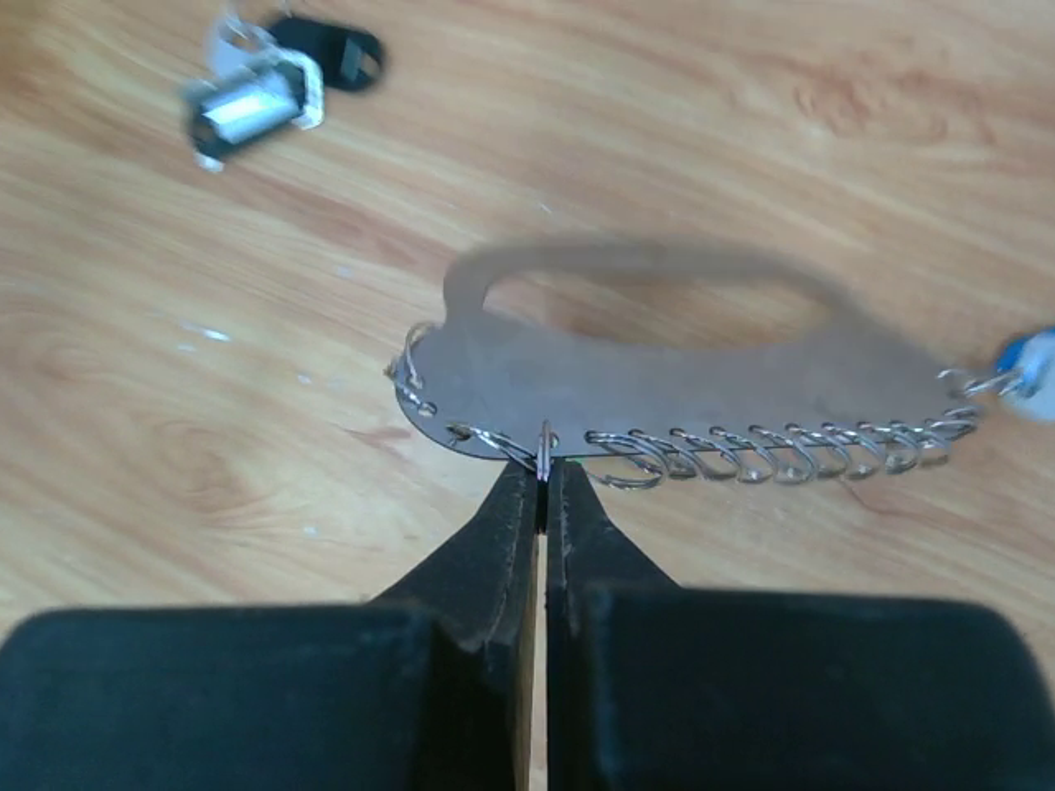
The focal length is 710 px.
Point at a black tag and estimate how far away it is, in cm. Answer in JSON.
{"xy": [342, 48], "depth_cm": 24.0}
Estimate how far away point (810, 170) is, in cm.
22.1
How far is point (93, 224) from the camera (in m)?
0.263
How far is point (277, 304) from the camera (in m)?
0.252
